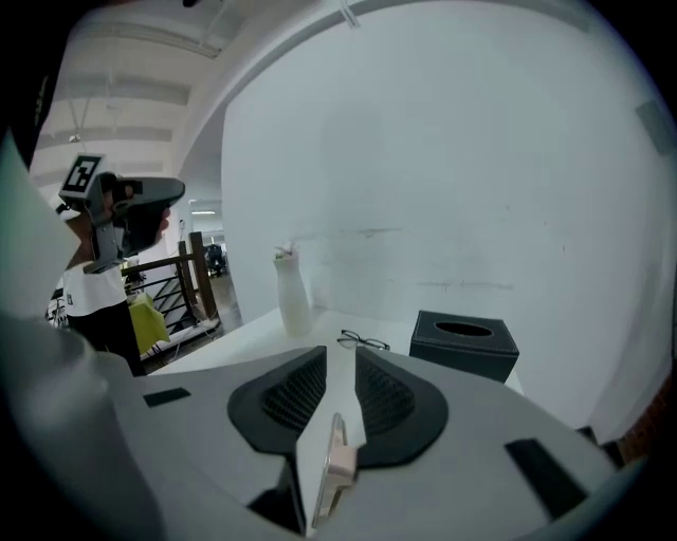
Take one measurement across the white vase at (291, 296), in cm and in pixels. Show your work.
Real size: about 7.8 cm
Edge pixels: (278, 299), (305, 293)
Size in the image = sqrt((305 - 278)^2 + (299 - 293)^2) = 28 px
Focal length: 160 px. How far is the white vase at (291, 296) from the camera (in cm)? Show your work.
Depth = focal length * real size / size in the image = 160 * 7.8 / 28 = 44.6 cm
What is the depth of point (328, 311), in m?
0.601
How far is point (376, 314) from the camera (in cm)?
51.2
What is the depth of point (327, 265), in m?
0.572
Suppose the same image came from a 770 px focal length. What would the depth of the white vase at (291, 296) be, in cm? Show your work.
Depth = focal length * real size / size in the image = 770 * 7.8 / 28 = 214.5 cm
